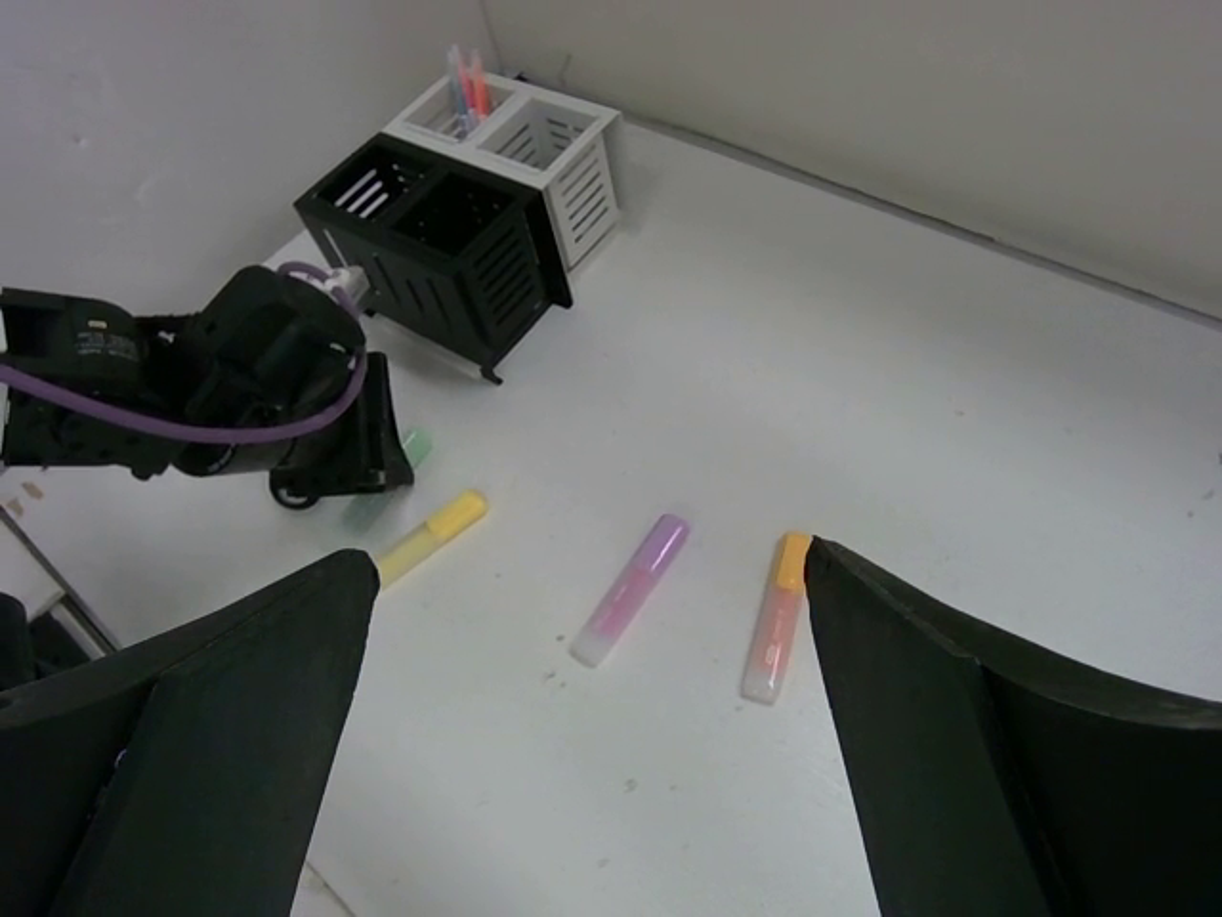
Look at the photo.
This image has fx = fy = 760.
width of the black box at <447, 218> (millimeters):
213
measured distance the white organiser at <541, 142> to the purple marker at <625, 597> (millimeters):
416
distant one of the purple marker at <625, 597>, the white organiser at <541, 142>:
white organiser
